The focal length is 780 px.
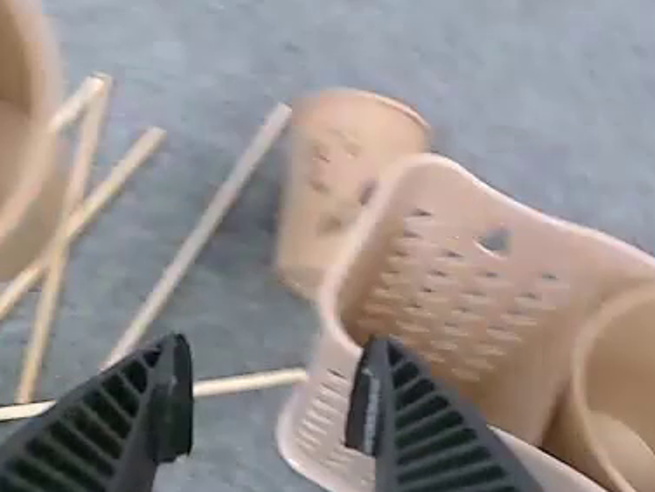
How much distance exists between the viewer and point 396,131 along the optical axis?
36.7 cm

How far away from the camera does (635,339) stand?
259 millimetres

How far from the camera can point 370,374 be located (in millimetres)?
125

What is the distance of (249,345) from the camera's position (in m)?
0.377

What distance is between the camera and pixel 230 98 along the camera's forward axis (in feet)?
1.457

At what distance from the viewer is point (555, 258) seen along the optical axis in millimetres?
262

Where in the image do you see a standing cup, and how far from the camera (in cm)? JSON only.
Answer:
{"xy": [344, 160], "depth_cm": 35.7}

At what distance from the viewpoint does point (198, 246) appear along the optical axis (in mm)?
397

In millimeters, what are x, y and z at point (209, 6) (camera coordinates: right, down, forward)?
(-72, -147, 474)

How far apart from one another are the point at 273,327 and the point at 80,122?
159mm

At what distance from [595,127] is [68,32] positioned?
0.313 meters

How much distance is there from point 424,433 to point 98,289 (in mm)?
295

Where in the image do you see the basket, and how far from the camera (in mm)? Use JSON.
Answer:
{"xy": [471, 285], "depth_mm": 292}

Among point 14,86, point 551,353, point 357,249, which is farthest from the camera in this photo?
point 551,353

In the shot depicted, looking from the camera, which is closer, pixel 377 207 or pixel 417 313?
pixel 377 207

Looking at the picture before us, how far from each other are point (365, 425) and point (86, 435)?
43 millimetres

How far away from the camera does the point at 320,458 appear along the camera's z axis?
1.097ft

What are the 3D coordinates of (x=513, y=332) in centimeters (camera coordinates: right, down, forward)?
(7.0, 3.3, 30.5)

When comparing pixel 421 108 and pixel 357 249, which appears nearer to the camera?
pixel 357 249
